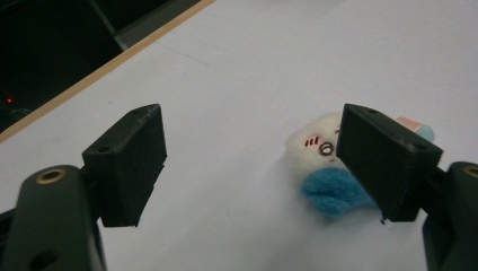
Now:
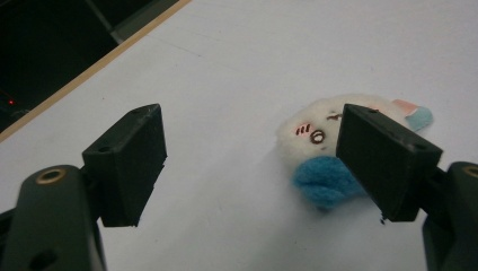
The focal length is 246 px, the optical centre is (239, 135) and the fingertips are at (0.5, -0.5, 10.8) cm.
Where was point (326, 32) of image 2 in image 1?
[332, 48]
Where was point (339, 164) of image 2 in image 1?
[347, 175]
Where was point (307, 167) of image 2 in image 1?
[315, 178]
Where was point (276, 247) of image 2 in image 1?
[283, 255]
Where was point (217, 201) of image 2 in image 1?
[222, 207]
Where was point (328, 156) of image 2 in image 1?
[336, 167]
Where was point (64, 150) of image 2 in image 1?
[69, 151]
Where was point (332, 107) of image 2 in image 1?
[339, 122]
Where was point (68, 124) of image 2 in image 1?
[73, 126]
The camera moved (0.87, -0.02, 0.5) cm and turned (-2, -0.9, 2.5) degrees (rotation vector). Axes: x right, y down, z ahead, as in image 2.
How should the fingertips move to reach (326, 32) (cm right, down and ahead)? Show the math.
In image 1: (332, 48)
Lens distortion: small
Corrected for the turn = (332, 48) rotated by (2, 0.9, -2.5) degrees = (334, 33)
Shift in x = 334 - 326 = 8 px, too small to triangulate
Estimated depth: about 22.3 cm
Right of the camera: about 8.0 cm
Down from the camera: about -9.5 cm
From the fingertips = (right, down, depth) - fingertips = (8.0, -9.5, 22.3) - (0.5, -0.5, 10.8) = (7.5, -9.0, 11.5) cm
Between the fingers? no
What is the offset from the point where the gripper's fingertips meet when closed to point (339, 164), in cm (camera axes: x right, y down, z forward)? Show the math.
In image 1: (347, 175)
Lens distortion: small
Corrected for the turn = (347, 175) rotated by (2, 0.9, -2.5) degrees = (353, 162)
Shift in x = 353 - 339 = 14 px
Pixels from centre = 353 - 239 = 114 px
Depth = (focal length * move right - pixels from centre * move ahead) / shift = (246 * 0.87 - 114 * 0.5) / 14 = (214.02 - 57) / 14 = 157.02 / 14 = 11.2 cm
Right of the camera = (x - centre x) * depth / focal length = (339 - 239) * 11.2 / 246 = 4.6 cm
Down from the camera = (y - centre y) * depth / focal length = (164 - 135) * 11.2 / 246 = 1.3 cm
From the fingertips = (right, down, depth) - fingertips = (4.6, 1.3, 11.2) - (0.5, -0.5, 10.8) = (4.1, 1.8, 0.4) cm
Between the fingers? no
